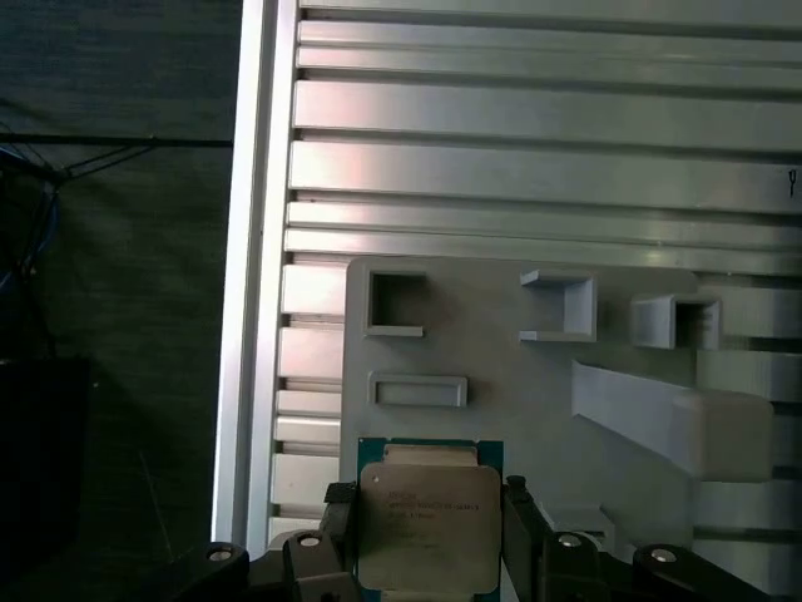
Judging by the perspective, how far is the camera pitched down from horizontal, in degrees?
~87 degrees.

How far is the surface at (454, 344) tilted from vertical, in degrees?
~89 degrees.

